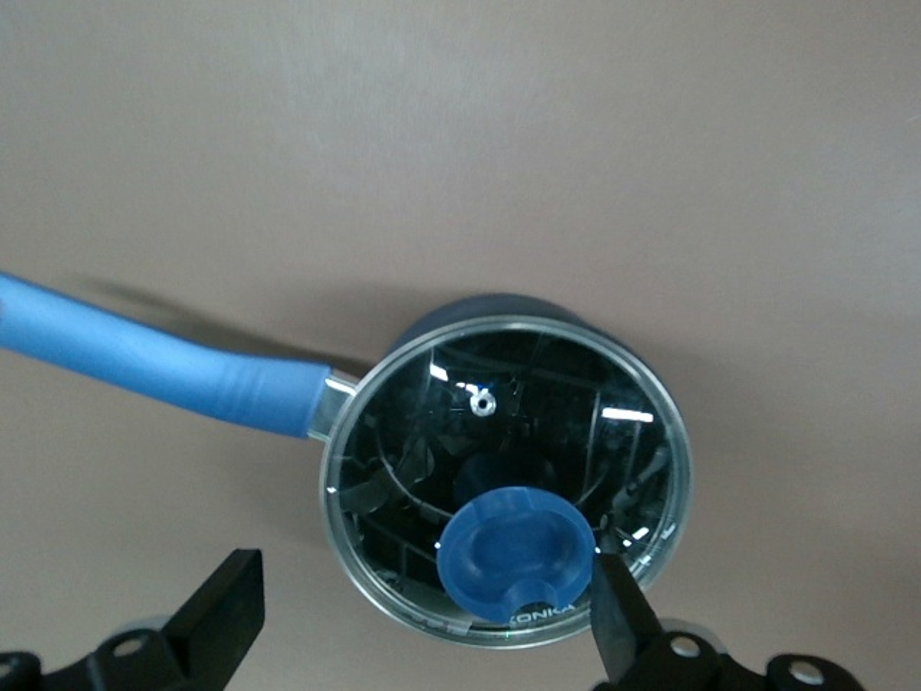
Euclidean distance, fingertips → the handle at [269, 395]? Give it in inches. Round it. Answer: approximately 5in
